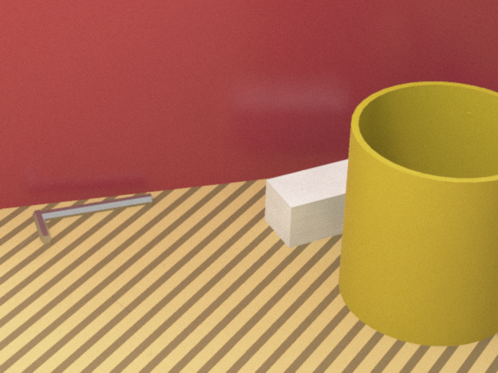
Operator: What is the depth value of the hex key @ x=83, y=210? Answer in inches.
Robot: ~23.9 inches
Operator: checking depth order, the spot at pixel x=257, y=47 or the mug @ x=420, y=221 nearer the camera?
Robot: the mug @ x=420, y=221
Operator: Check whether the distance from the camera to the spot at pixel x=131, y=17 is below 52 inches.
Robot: yes
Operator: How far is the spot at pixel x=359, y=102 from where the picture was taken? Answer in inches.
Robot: ~24.8 inches
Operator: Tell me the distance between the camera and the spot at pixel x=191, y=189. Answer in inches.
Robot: ~24.9 inches
